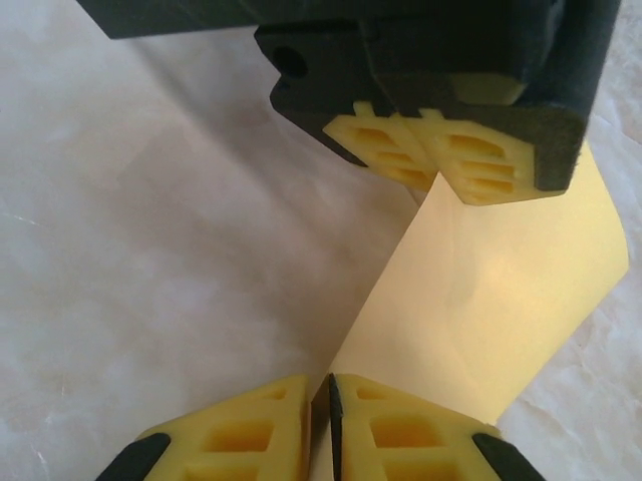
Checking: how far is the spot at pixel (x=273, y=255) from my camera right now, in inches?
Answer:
4.7in
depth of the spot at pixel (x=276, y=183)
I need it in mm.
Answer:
128mm
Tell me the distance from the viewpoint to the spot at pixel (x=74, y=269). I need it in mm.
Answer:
96mm
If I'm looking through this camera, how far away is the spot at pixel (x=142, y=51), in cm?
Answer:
12.4cm
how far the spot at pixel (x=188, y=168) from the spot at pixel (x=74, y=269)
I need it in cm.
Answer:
4.1cm
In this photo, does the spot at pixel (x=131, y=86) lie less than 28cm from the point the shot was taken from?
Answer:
yes
